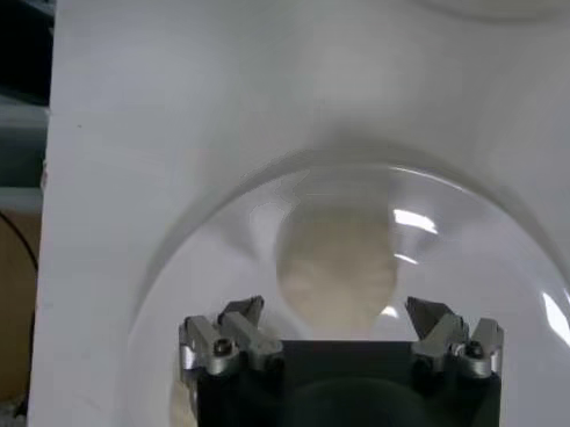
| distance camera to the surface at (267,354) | 0.14 m. |
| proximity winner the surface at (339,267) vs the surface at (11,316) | The surface at (339,267). |
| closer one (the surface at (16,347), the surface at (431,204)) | The surface at (431,204). |
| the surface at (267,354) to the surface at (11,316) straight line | 1.16 m. |
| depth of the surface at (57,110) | 0.29 m. |
